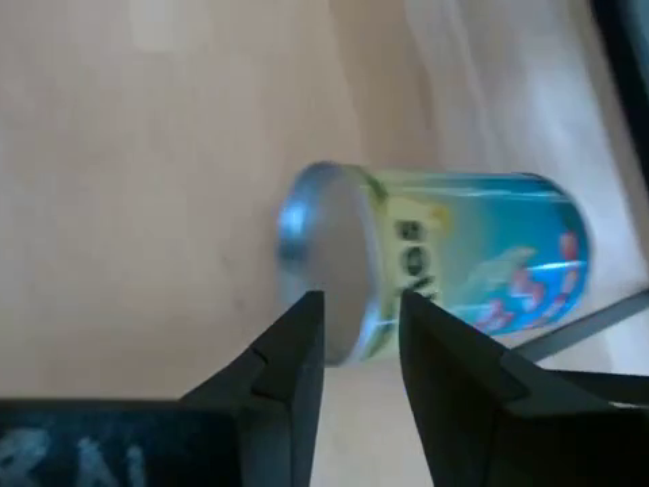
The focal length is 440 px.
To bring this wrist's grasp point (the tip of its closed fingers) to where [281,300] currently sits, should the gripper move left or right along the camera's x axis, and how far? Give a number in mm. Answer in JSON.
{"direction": "left", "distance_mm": 25}

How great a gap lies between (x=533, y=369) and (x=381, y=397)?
0.12 metres

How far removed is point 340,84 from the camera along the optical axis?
0.673 feet

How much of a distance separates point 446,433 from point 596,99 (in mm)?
318

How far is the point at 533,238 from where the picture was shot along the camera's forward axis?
14.4cm

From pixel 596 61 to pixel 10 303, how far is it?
15.04 inches

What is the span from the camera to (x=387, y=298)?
0.12m

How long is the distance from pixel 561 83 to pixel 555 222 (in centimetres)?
19.0

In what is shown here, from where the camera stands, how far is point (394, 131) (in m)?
0.21

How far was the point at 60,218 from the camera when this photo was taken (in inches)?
5.51

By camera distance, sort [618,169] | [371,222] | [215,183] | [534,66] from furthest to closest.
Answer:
[618,169] → [534,66] → [215,183] → [371,222]

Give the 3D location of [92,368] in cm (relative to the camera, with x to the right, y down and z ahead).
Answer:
(-7.4, 4.0, 13.6)

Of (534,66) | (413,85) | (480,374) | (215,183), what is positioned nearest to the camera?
(480,374)

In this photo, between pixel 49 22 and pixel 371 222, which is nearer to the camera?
pixel 371 222

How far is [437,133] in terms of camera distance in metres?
0.23

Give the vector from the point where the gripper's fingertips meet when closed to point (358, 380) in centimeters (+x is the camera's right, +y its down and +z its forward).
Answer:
(0.6, 3.9, 7.0)

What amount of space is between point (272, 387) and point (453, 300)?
8.1 cm

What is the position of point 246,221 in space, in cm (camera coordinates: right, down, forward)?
(-3.1, -0.9, 17.0)

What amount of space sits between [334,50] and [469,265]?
5.17 inches

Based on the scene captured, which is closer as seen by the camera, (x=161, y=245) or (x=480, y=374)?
(x=480, y=374)

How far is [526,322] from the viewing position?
6.00 inches

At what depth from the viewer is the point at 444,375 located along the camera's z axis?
0.08 metres

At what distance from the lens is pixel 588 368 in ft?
0.81

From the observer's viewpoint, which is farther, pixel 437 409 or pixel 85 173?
pixel 85 173

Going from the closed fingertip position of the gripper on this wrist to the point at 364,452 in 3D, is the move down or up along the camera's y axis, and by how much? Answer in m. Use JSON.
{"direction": "down", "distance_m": 0.066}

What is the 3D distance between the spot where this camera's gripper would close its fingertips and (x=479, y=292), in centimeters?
4.5

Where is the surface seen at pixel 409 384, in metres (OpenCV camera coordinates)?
(0.019, 0.031, 0.097)
